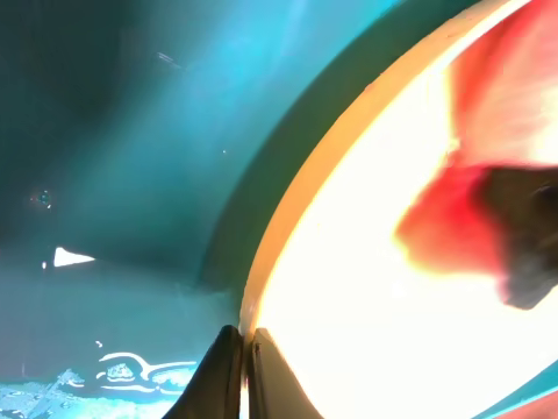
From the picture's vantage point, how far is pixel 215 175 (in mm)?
86

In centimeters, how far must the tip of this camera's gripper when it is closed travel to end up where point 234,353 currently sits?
1.8

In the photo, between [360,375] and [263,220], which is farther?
[360,375]

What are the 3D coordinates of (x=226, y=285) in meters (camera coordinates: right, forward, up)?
(-0.015, 0.105, -0.021)

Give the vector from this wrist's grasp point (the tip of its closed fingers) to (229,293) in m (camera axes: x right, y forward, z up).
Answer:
(-0.005, 0.012, 0.010)

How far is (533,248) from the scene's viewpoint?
10.7cm

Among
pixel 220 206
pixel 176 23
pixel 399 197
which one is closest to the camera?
pixel 176 23

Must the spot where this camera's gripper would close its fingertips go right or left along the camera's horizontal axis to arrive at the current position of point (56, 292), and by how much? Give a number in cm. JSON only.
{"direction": "left", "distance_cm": 4.2}

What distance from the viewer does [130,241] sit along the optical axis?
0.09 metres

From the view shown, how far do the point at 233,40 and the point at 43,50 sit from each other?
1.33 inches

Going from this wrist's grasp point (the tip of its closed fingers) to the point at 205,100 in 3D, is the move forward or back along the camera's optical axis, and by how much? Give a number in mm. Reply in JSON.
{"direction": "back", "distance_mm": 18}

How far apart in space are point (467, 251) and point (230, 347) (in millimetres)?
93

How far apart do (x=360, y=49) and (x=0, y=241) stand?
87 mm

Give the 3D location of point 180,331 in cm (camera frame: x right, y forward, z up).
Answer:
(-2.8, 10.6, -3.5)

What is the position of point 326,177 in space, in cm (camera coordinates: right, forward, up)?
(1.1, 9.0, 0.7)

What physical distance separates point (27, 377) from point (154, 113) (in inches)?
2.99

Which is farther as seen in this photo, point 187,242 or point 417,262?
point 417,262

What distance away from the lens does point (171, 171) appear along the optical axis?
8.1 cm

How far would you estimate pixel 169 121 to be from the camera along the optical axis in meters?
0.07

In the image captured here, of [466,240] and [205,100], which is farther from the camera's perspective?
[466,240]

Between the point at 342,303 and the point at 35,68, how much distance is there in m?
0.10

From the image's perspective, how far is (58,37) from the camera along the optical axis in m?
0.06

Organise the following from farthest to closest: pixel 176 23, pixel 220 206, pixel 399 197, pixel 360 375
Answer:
pixel 360 375
pixel 399 197
pixel 220 206
pixel 176 23

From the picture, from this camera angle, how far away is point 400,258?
0.413 feet

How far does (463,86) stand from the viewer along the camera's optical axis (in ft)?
0.33

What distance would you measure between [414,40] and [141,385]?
12.0cm

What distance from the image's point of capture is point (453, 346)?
0.536ft
